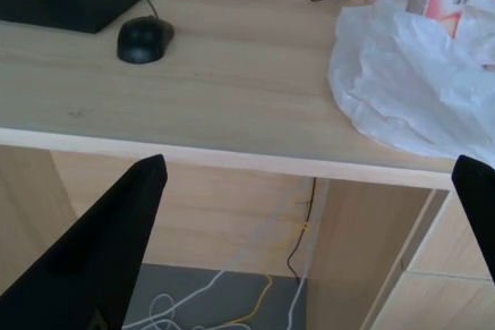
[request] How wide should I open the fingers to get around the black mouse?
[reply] 50 mm
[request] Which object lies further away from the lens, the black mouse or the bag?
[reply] the black mouse
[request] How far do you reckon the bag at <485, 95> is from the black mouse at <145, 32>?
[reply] 342 mm
